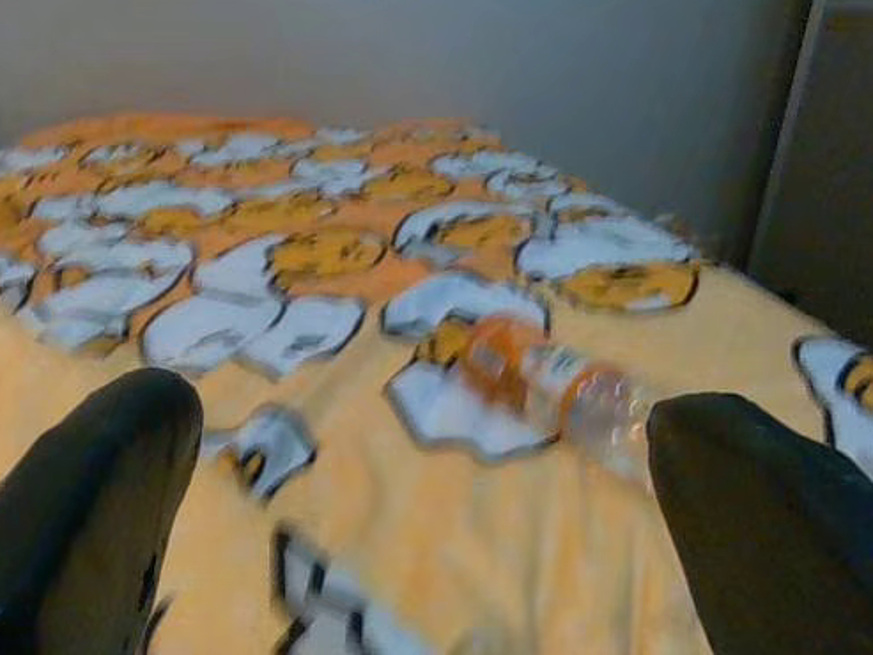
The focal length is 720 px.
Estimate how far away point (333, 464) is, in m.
0.38
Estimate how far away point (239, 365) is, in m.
0.49
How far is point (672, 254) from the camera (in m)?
0.65
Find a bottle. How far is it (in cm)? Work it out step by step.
Position in the image: (578, 397)
Edges: (546, 433), (588, 358)
Size in pixels = sqrt((588 - 546)**2 + (433 - 358)**2) = 86 px
Physical size ~ 4.9 cm
Distance = focal length * physical size / size in pixels = 720 * 4.9 / 86 = 41.0 cm
